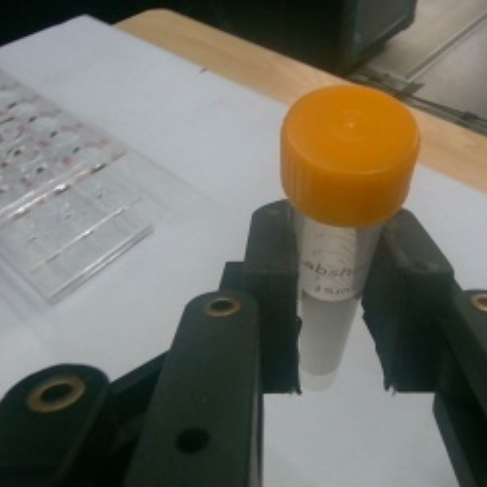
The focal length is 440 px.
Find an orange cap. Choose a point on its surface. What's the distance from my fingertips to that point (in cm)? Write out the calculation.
Where the fingertips would meet: pixel (332, 269), depth ≈ 11.2 cm
Orange cap: pixel (350, 128), depth ≈ 6.0 cm
Forward = object depth - fingertip depth = 6.0 - 11.2 = -5.2 cm
Right of the fingertips ≈ -0.2 cm
Down from the fingertips ≈ -2.2 cm
Total distance = sqrt(forward^2 + right^2 + down^2) = sqrt((-5.2)^2 + (-0.2)^2 + (-2.2)^2) = 5.6 cm
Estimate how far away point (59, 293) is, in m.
0.273
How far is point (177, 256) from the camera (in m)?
0.294
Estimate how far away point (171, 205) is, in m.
0.324
